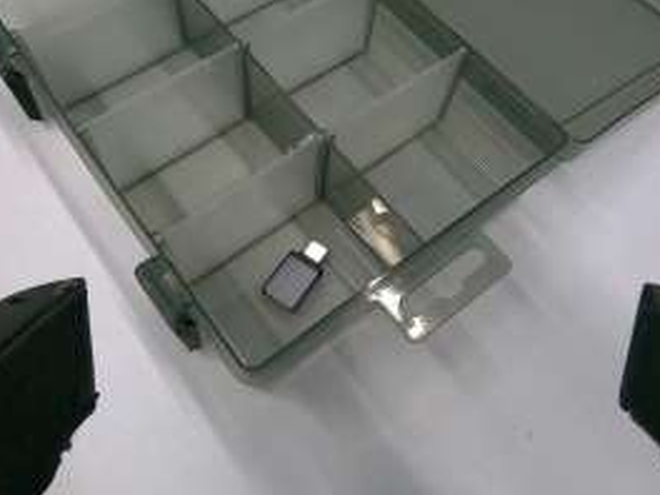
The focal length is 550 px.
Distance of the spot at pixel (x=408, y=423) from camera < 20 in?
yes
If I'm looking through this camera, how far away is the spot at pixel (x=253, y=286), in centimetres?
roughly 19.7 cm
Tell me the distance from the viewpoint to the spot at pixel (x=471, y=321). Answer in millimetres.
roughly 199 mm
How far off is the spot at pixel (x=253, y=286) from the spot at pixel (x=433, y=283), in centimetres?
roughly 6.7 cm
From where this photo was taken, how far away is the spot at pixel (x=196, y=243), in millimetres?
roughly 173 mm
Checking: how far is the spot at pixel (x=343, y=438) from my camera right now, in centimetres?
roughly 17.9 cm
